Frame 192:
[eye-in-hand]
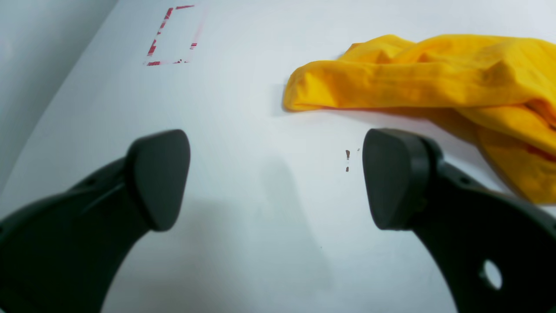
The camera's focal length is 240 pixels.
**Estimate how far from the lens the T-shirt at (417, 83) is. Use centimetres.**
20.8

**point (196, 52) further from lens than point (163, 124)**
Yes

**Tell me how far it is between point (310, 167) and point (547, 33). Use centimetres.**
29.9

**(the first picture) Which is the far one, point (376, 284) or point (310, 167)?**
point (310, 167)

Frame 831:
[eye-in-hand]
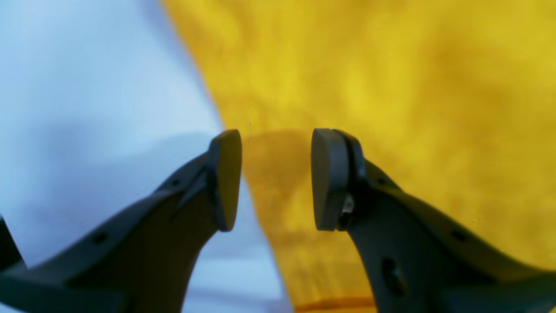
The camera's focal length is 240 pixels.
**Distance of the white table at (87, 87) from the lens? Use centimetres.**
17.3

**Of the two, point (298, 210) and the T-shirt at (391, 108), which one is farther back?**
point (298, 210)

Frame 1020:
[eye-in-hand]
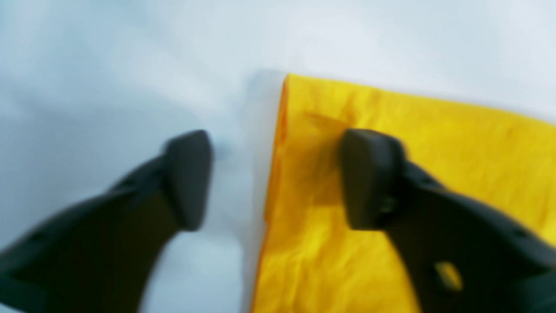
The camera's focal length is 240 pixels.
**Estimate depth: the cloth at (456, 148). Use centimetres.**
13.3

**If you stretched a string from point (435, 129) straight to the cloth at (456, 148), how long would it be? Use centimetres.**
1.6

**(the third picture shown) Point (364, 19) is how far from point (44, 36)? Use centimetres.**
18.2

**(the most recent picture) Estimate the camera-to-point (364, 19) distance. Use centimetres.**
13.1

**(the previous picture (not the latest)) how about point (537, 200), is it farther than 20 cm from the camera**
No

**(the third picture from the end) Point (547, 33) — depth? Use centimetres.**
24.9

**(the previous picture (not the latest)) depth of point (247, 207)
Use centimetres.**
16.0

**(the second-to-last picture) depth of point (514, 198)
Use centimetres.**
11.5

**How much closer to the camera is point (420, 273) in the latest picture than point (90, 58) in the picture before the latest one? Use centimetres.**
9.3

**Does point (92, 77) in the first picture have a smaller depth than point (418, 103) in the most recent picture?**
No

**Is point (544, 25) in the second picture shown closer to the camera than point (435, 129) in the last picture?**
Yes

